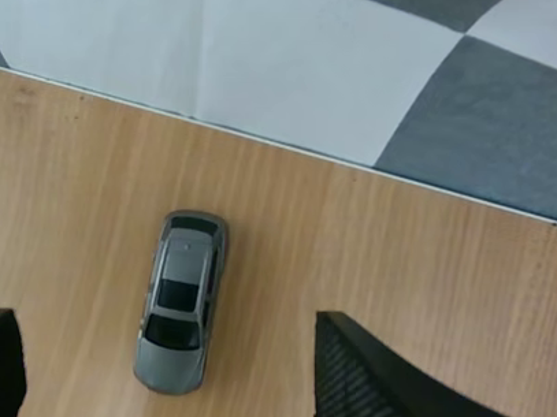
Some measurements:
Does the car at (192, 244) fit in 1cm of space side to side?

no

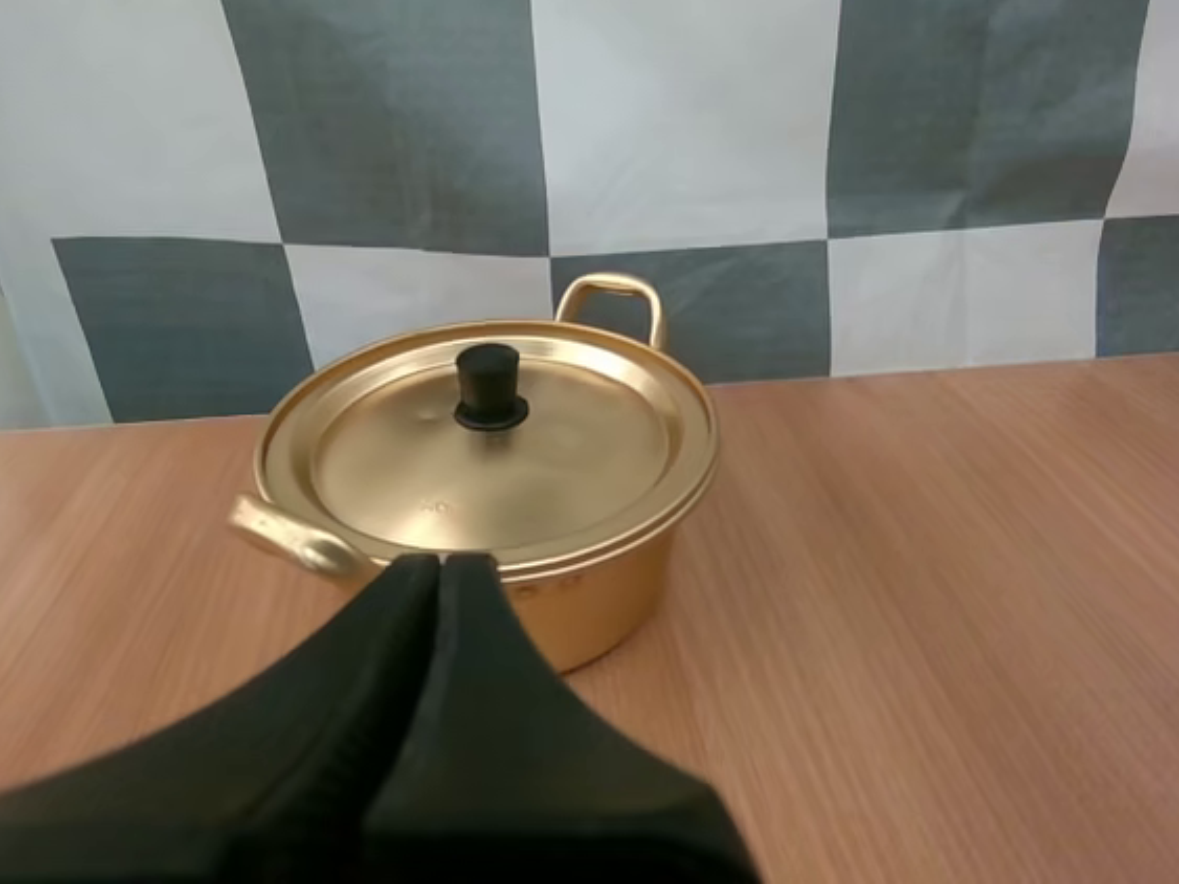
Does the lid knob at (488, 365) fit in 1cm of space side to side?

no

